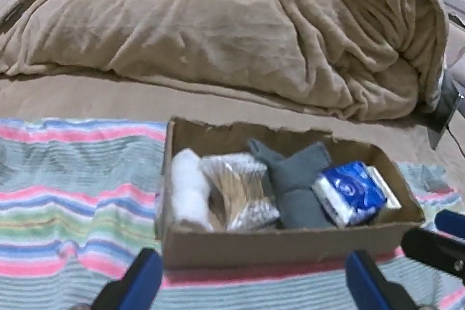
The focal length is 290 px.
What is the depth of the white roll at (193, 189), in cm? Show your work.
Real size ~ 3.4 cm
Edge pixels: (171, 192), (210, 188)
Apparent size = sqrt((210 - 171)**2 + (192 - 188)**2) = 39 px
Depth = focal length * real size / apparent size = 290 * 3.4 / 39 = 25.3 cm
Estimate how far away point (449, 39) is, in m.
1.314
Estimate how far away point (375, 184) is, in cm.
29.5
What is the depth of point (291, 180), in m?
0.280
